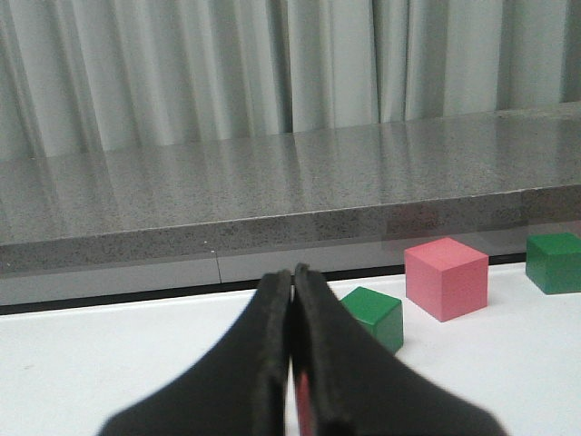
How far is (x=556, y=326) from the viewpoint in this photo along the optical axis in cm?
43.6

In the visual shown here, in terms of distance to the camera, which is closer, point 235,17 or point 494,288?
point 494,288

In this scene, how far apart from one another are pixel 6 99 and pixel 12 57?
4.21 inches

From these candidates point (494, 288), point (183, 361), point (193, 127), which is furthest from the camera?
point (193, 127)

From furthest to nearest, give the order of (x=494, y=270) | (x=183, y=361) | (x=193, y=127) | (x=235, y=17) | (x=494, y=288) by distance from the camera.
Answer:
(x=193, y=127) → (x=235, y=17) → (x=494, y=270) → (x=494, y=288) → (x=183, y=361)

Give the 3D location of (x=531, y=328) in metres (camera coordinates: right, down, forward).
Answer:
(0.234, 0.127, 0.437)

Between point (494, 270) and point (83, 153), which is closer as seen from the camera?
point (494, 270)

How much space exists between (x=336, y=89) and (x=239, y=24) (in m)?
0.292

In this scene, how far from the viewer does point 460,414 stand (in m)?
0.061

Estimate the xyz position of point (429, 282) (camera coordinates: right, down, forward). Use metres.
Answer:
(0.144, 0.088, 0.464)

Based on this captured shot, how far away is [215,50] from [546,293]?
89.6 centimetres

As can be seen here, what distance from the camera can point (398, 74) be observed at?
3.676ft

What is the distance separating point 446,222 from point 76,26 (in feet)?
3.271

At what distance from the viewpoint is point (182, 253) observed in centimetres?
55.9

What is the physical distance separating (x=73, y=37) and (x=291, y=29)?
0.537 metres

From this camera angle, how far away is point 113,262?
0.560 m

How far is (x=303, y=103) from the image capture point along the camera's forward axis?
114.7 centimetres

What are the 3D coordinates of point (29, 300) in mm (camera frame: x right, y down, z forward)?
(-337, 132, 578)

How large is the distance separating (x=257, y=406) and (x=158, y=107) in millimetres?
1155

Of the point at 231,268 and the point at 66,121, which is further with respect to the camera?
the point at 66,121

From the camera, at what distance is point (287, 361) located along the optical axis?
3.78 inches

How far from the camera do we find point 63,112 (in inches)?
45.67

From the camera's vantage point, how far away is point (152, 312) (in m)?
0.548
